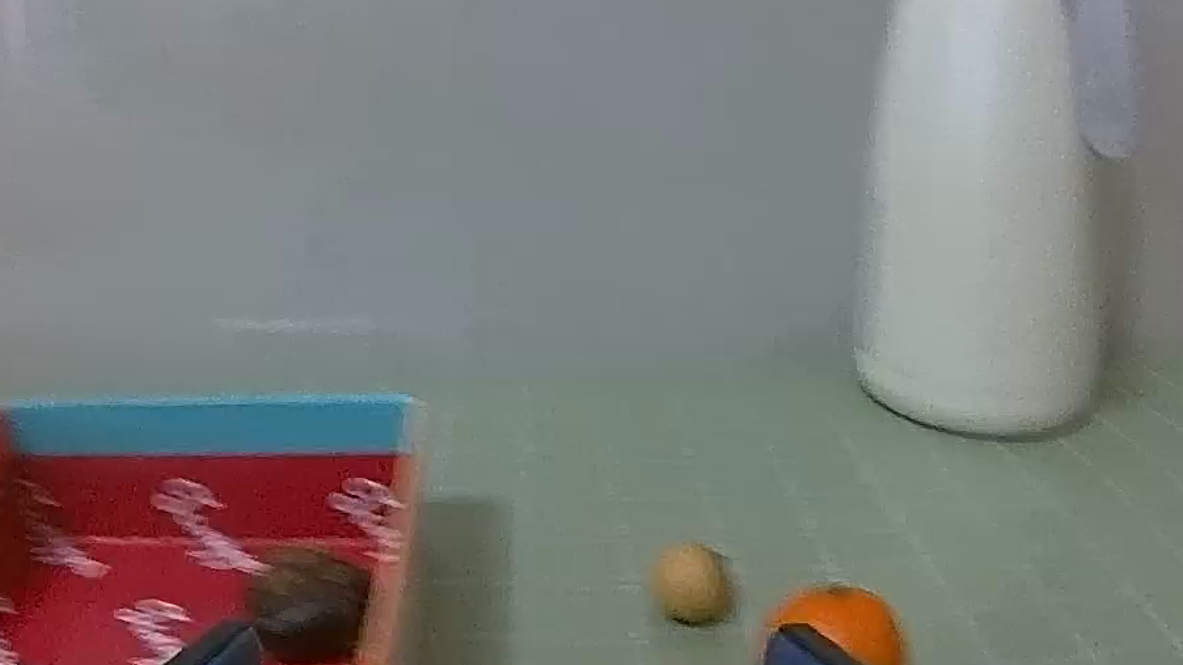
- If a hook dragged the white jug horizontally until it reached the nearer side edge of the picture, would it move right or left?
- right
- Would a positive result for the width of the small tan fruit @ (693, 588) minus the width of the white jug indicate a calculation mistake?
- yes
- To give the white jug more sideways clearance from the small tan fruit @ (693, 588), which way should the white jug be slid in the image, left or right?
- right
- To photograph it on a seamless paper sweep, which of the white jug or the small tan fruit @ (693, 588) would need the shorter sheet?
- the small tan fruit
